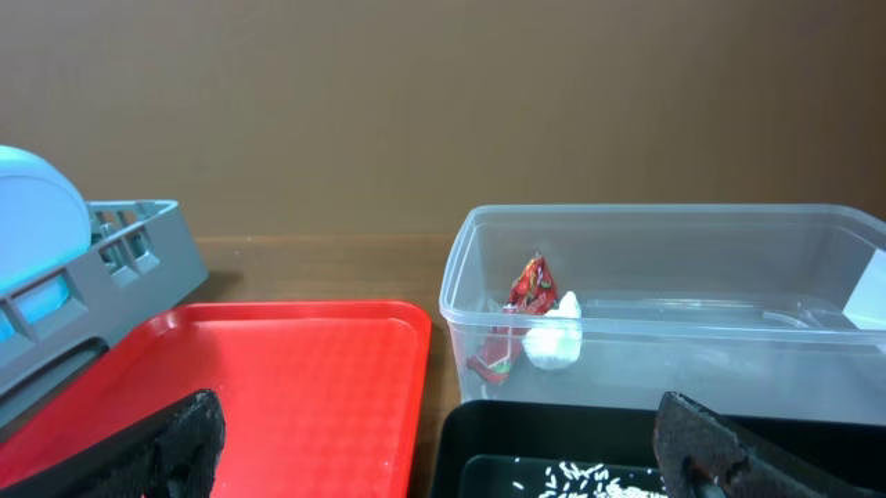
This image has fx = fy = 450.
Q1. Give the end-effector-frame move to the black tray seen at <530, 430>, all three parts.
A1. 0.059 m to the right, 0.157 m down, 0.143 m forward.

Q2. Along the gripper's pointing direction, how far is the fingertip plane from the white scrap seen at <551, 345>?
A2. About 0.144 m.

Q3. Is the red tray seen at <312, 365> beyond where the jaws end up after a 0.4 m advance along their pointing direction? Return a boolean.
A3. False

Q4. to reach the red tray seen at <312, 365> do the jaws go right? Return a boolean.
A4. False

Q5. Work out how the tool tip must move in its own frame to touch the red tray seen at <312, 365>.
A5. 0.113 m to the left, 0.187 m down, 0.243 m forward.

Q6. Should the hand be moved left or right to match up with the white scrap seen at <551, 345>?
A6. Right.

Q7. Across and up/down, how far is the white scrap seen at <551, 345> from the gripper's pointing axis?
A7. 0.065 m to the right, 0.089 m down.

